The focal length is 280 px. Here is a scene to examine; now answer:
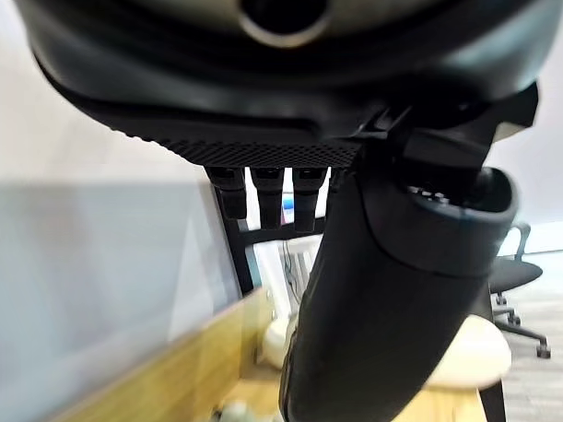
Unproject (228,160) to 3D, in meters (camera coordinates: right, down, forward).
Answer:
(-0.016, -0.016, 0.088)

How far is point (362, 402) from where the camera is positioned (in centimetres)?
7.4

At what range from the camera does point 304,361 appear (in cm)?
7.7

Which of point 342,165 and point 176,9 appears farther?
point 342,165

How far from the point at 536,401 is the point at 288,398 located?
4.374 feet

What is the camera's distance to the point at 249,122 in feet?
0.193

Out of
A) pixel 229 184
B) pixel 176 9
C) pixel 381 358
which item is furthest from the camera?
pixel 229 184

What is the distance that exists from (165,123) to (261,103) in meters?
0.025

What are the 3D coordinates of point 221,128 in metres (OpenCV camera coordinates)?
(-0.013, -0.018, 0.063)

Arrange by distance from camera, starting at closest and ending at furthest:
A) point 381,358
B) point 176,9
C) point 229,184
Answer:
point 176,9 → point 381,358 → point 229,184

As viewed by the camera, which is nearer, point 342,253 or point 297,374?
point 342,253

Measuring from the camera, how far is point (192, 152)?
82 mm

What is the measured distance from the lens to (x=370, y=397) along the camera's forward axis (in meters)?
0.073

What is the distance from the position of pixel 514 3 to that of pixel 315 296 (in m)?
0.065

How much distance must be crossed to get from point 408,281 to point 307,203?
0.113 m

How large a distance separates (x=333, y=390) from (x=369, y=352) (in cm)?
1.9

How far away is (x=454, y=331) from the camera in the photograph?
61 millimetres

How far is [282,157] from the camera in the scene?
3.23 inches

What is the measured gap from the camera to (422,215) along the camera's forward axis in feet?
0.164

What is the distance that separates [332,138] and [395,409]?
0.076 metres

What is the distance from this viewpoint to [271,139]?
6.6 centimetres

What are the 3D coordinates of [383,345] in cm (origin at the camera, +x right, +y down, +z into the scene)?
(2.4, 3.2, 6.4)

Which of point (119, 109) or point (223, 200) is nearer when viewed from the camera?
point (119, 109)
